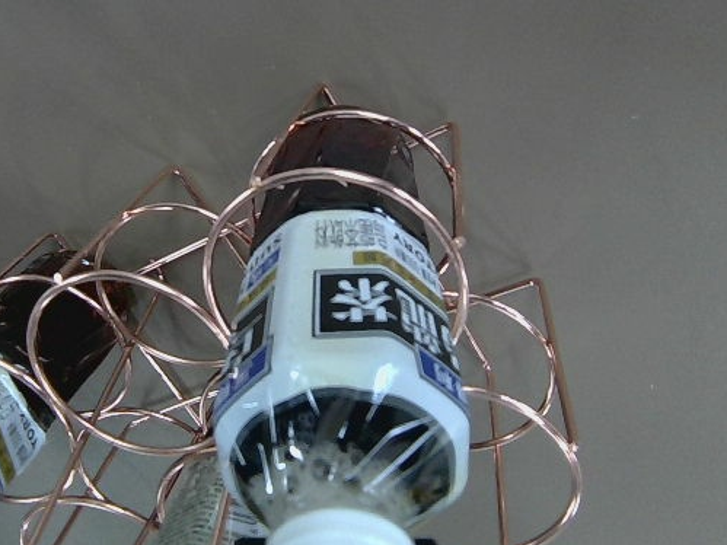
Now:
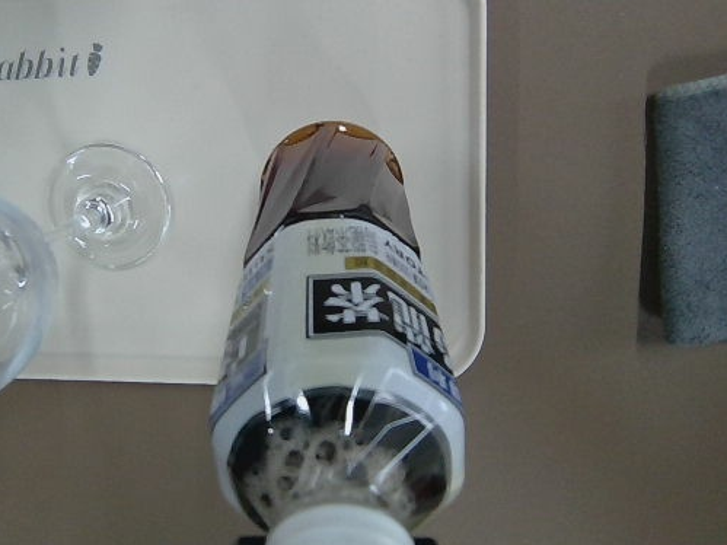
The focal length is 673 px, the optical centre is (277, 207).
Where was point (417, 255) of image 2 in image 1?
moved
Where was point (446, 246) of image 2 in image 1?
out of view
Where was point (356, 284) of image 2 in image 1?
moved
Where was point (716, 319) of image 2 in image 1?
out of view
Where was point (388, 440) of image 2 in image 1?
moved
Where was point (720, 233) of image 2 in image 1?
out of view
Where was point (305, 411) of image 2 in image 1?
moved
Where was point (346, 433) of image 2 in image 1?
moved
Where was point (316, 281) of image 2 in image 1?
moved
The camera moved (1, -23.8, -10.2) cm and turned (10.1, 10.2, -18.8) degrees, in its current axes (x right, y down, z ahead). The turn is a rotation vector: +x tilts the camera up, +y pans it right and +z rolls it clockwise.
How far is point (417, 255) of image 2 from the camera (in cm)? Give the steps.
Same point in image 1: it moved, so can't triangulate
Estimated depth ≈ 18.6 cm
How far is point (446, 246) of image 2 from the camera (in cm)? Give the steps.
Same point in image 1: out of view, so can't triangulate
Estimated depth ≈ 33.7 cm
